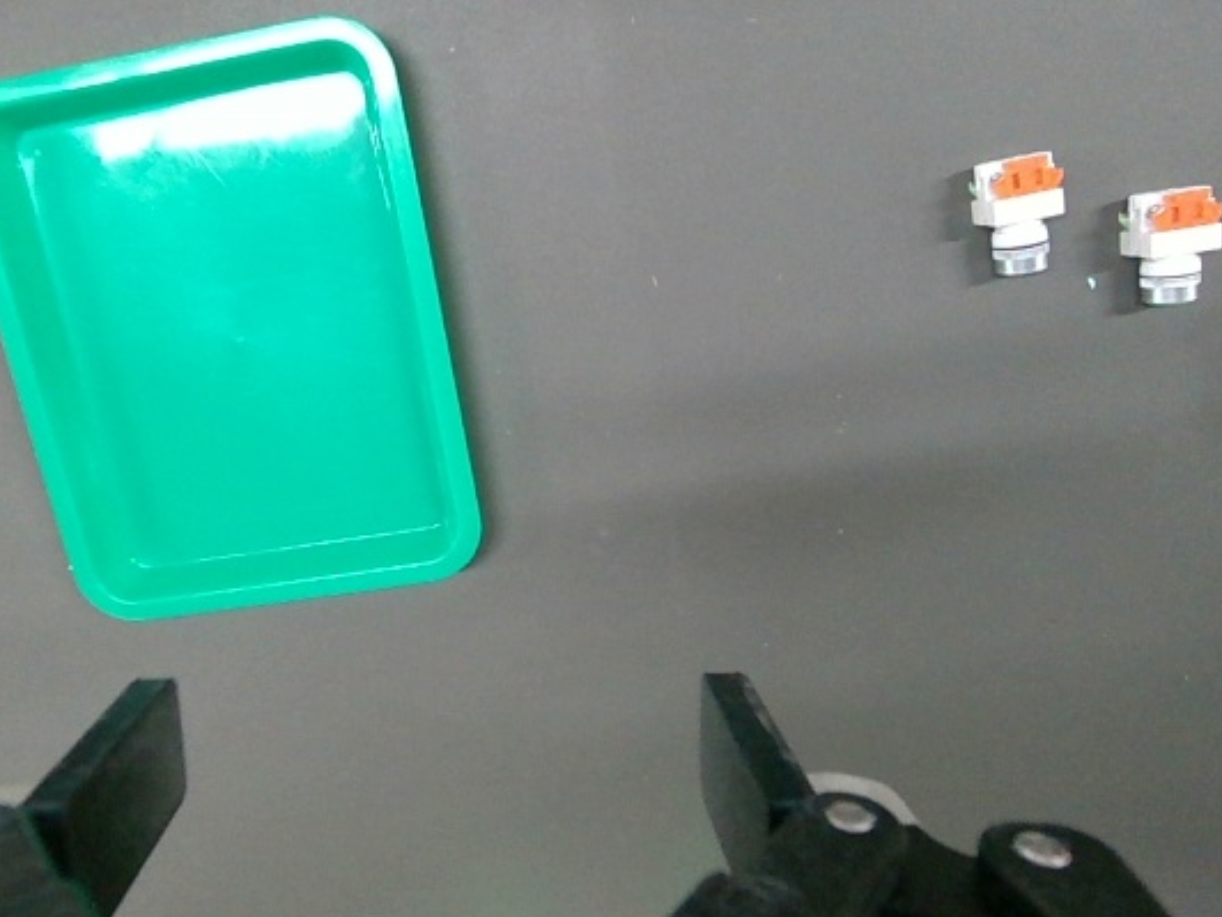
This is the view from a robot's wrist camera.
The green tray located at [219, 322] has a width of 262 millimetres.
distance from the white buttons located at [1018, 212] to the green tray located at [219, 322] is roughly 462 millimetres
